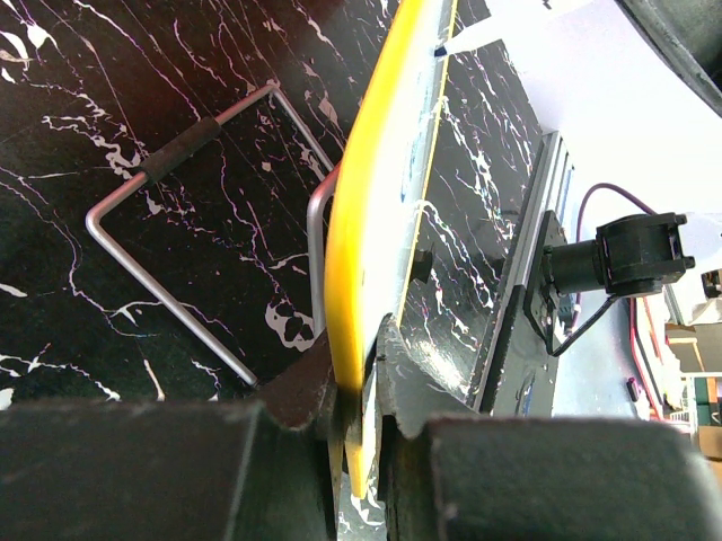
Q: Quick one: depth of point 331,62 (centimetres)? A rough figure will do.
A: 33cm.
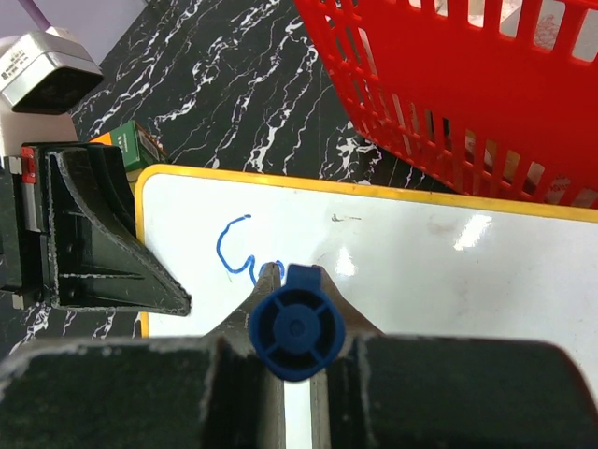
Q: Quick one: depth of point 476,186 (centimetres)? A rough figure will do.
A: 29cm.
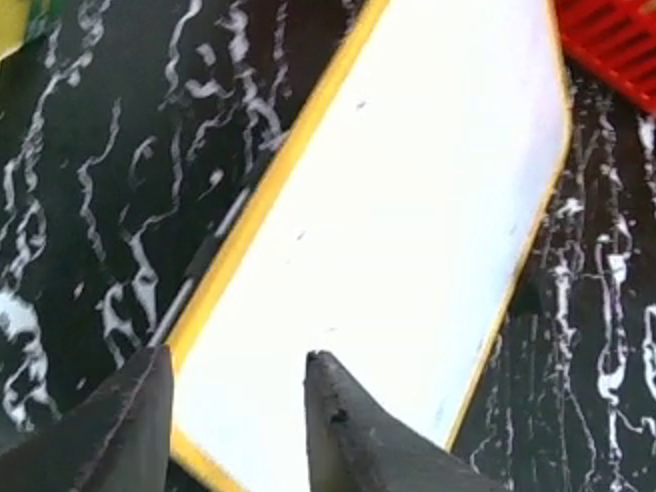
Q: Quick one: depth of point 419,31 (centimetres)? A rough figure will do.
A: 29cm.
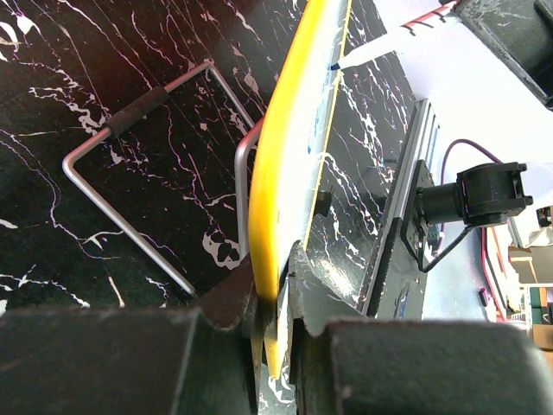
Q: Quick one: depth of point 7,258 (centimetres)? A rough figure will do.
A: 16cm.
